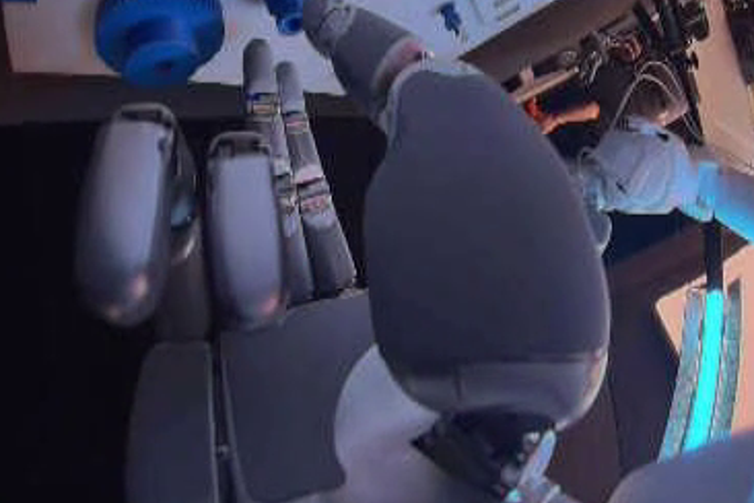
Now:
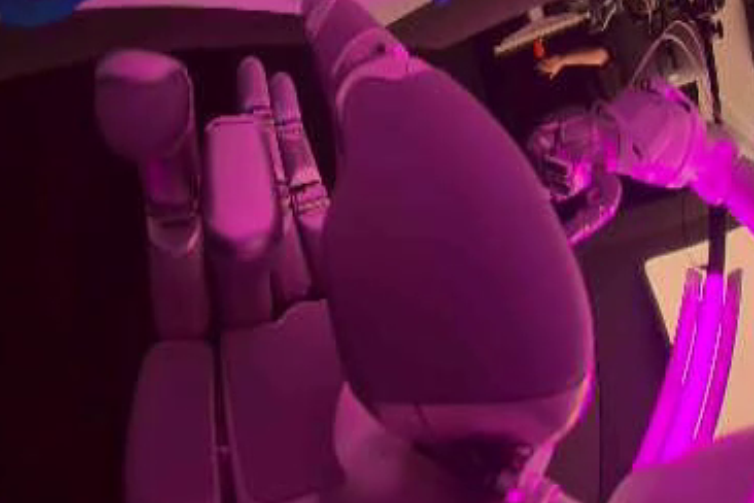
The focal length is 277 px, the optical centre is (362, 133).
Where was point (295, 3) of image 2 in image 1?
[317, 86]
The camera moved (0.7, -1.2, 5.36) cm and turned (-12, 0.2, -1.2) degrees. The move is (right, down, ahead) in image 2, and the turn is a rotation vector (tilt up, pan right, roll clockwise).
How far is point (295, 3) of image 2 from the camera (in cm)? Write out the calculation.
Match in image 1: (317, 86)
Lens distortion: too large to triangulate
Depth by eye ≈ 19.1 cm
